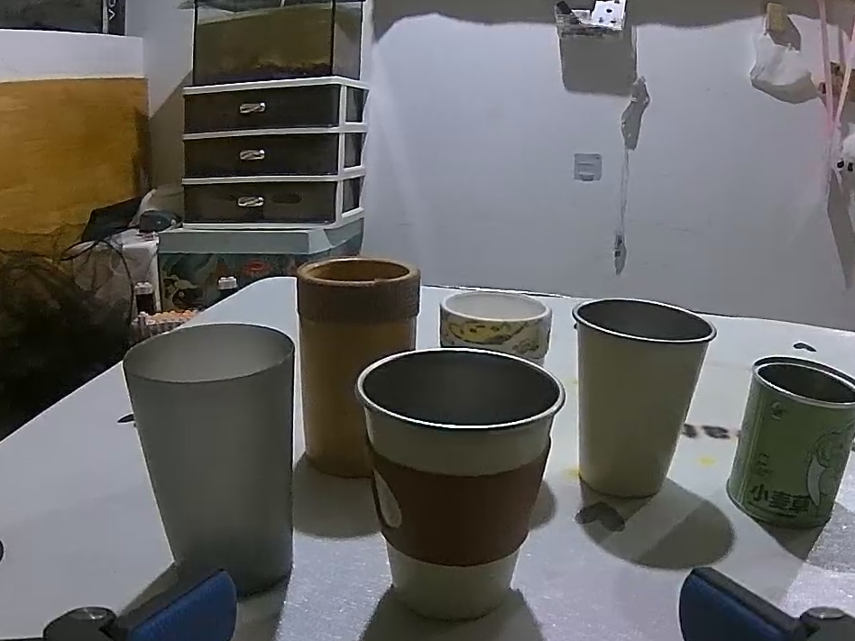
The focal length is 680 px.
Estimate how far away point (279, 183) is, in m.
1.171
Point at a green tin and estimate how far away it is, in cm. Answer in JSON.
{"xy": [801, 442], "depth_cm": 34.3}
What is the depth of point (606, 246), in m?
1.346
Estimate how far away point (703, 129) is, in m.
1.206
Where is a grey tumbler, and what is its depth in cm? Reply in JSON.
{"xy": [215, 452], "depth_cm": 25.9}
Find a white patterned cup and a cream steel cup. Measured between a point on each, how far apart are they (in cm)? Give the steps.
White patterned cup: at (495, 325), depth ≈ 36.2 cm
Cream steel cup: at (639, 393), depth ≈ 35.8 cm
Offset across the image ≈ 8.7 cm
Depth offset = 36.2 - 35.8 = 0.4 cm
Total distance = √(offset across the image² + depth offset²) = √(8.7² + 0.4²) = 8.7 cm
